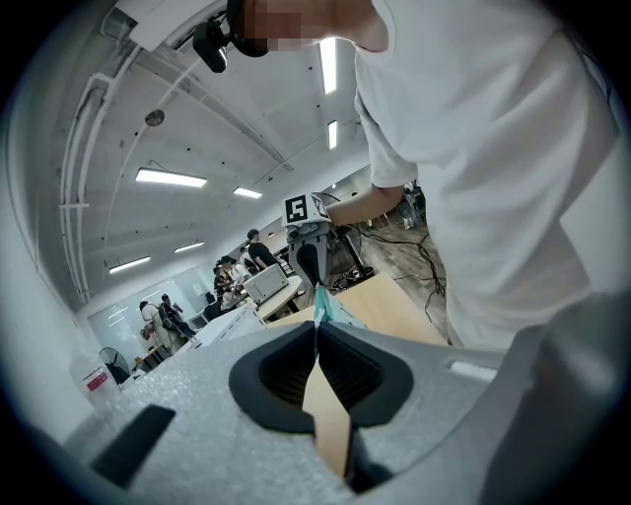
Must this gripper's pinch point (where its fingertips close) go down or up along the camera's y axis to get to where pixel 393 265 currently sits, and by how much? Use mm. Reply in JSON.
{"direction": "down", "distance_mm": 248}

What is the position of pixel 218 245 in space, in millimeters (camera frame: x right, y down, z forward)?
(-4046, -126, 5497)

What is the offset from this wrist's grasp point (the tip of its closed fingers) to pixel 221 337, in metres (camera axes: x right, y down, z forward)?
(-0.310, 0.233, 0.273)

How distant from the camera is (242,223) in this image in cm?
542.6

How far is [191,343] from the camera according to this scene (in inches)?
13.49

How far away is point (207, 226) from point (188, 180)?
424.1 centimetres

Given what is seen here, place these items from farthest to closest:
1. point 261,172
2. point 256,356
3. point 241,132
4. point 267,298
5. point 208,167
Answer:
1. point 261,172
2. point 208,167
3. point 241,132
4. point 267,298
5. point 256,356

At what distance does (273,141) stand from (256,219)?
301.8cm

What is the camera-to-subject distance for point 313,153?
4681 millimetres

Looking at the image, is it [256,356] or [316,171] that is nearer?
[256,356]

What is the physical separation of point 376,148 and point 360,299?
2.030 feet

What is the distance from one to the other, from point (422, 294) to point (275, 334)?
1.892 m

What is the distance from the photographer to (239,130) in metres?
2.153

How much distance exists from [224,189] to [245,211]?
4.359 ft

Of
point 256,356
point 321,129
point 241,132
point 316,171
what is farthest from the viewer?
point 316,171

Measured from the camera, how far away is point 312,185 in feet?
17.590

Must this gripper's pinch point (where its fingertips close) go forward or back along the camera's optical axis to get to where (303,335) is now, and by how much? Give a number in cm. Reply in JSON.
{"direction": "back", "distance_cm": 2.2}

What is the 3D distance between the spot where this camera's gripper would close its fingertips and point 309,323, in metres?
0.017

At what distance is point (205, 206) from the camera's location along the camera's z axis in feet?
14.061

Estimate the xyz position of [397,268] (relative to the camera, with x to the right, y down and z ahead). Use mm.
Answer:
(1315, 334, 2211)

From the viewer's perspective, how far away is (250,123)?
2283 mm

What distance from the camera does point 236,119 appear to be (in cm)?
191.9

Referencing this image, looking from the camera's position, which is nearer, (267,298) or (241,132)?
(267,298)

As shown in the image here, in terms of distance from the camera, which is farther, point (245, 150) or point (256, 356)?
point (245, 150)

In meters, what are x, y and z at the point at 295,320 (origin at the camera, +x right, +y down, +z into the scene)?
(-0.123, 0.424, 0.818)

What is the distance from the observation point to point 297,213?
297mm

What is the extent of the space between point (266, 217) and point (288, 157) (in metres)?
2.349
